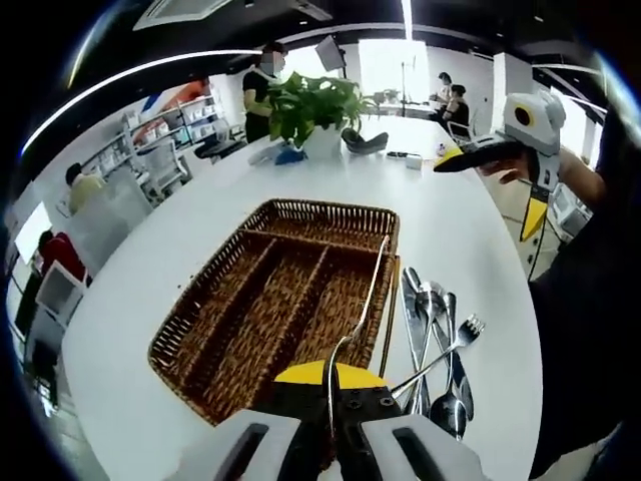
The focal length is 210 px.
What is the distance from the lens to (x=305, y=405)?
6.4 cm

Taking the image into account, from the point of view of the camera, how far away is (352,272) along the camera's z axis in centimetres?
29.6

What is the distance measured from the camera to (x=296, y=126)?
534 millimetres

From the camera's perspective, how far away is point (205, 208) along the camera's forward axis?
20.72 inches

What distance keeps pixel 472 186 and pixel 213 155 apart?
74.25 inches

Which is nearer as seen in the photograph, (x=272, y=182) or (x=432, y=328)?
(x=432, y=328)

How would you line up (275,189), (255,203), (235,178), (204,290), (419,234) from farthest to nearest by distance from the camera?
(235,178) → (275,189) → (255,203) → (419,234) → (204,290)

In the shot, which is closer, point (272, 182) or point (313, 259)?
point (313, 259)

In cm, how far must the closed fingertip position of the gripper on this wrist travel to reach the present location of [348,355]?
10.5

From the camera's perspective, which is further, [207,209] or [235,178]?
[235,178]

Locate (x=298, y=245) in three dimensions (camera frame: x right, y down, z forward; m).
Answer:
(-0.047, -0.019, 0.297)

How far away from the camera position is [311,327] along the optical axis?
0.245 meters

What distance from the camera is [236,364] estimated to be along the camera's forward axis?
214 mm

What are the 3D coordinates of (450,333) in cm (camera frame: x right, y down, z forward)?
(14.5, 9.1, 22.0)

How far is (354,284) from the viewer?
0.283 m

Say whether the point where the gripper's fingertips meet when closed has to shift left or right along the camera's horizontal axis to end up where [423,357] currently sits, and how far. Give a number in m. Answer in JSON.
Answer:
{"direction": "right", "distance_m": 0.106}

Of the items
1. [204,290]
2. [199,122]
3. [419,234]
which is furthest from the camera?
[199,122]

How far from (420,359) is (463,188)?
0.467 metres

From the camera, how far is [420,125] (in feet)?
3.559

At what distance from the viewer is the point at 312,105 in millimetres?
482

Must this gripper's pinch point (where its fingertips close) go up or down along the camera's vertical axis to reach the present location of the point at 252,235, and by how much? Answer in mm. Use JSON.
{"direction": "up", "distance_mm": 87}

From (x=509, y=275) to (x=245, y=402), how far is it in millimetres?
423

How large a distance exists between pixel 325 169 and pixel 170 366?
609 mm

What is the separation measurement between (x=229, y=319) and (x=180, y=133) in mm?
3651

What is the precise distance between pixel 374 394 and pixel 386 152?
2.504ft

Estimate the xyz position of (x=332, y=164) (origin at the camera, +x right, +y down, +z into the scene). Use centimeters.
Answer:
(0.0, -29.4, 61.8)

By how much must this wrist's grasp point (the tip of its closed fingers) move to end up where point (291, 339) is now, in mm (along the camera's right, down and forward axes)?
(-41, 38, 93)
